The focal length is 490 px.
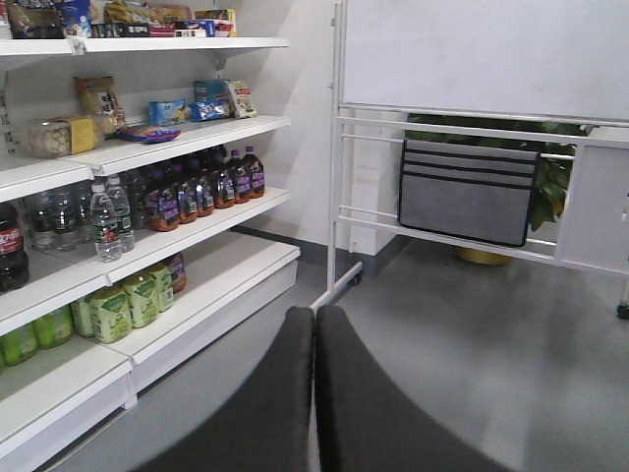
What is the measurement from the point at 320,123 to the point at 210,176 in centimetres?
58.3

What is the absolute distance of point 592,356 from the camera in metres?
1.67

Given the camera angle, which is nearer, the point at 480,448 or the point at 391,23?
the point at 480,448

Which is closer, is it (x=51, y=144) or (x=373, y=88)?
(x=51, y=144)

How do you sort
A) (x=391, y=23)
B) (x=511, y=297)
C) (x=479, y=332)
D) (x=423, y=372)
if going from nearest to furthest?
(x=391, y=23) < (x=423, y=372) < (x=479, y=332) < (x=511, y=297)

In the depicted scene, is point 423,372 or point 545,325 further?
point 545,325

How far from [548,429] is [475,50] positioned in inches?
42.28

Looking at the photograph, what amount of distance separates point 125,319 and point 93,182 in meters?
0.42

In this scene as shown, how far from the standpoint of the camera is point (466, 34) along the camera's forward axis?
1.37m

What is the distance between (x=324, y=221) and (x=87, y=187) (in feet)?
3.46

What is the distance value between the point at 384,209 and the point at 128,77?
44.90 inches

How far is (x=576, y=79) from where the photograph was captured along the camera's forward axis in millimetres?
1279

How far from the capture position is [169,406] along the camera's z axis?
1.45 m

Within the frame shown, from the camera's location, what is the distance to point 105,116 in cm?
152.6

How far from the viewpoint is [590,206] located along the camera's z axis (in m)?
1.36

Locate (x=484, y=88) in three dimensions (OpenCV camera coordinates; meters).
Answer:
(0.488, -0.376, 1.394)

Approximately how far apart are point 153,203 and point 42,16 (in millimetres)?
589

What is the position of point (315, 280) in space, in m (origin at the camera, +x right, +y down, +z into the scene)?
(0.015, 0.273, 2.183)

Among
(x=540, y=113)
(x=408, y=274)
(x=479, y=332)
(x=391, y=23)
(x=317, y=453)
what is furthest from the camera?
(x=408, y=274)

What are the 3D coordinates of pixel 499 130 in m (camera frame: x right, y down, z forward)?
(0.554, -0.266, 1.447)

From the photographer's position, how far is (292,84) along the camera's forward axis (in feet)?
6.81

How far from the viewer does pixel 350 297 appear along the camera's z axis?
6.645 ft

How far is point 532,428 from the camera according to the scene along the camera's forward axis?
135.9 centimetres
